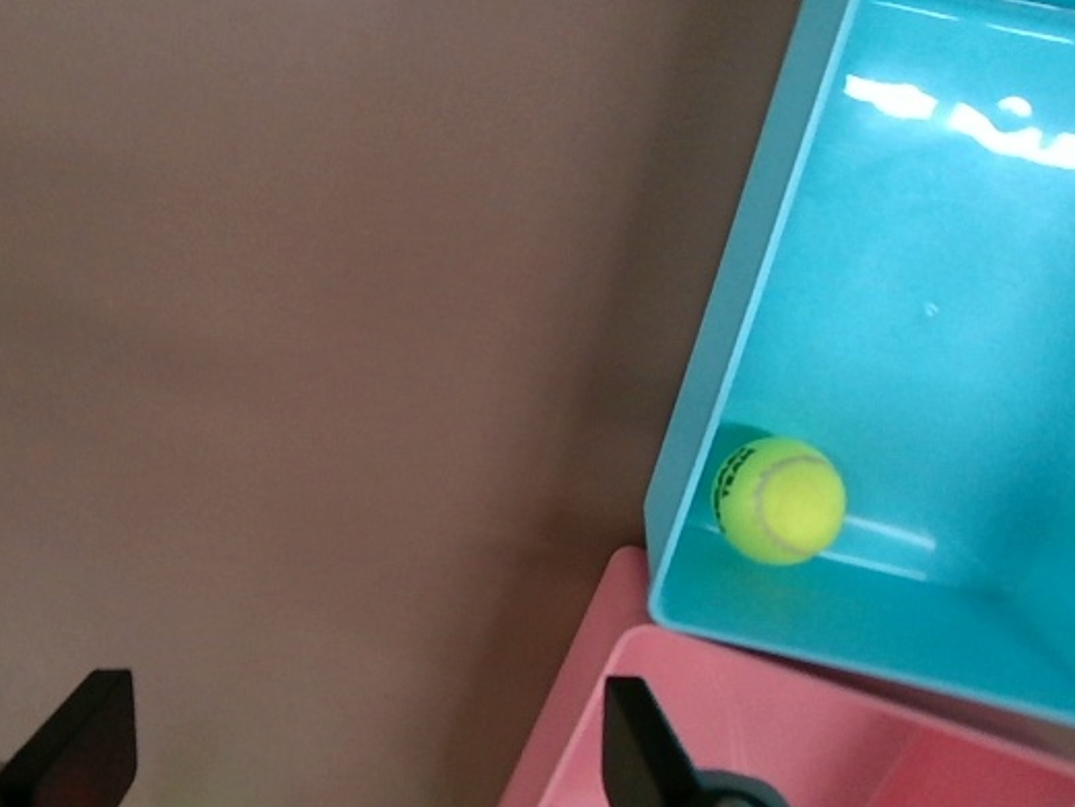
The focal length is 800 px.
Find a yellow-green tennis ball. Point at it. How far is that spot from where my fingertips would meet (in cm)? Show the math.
Where the fingertips would meet: pixel (375, 692), depth ≈ 16.4 cm
Yellow-green tennis ball: pixel (778, 502), depth ≈ 40.8 cm
Forward = object depth − fingertip depth = 40.8 − 16.4 = 24.4 cm
Right of the fingertips ≈ 19.1 cm
Down from the fingertips ≈ -0.8 cm
Total distance = √(forward² + right² + down²) = √(24.4² + 19.1² + (-0.8)²) = 31.0 cm
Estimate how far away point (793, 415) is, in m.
0.437
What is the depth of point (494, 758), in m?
0.546
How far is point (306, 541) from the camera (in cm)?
50.0
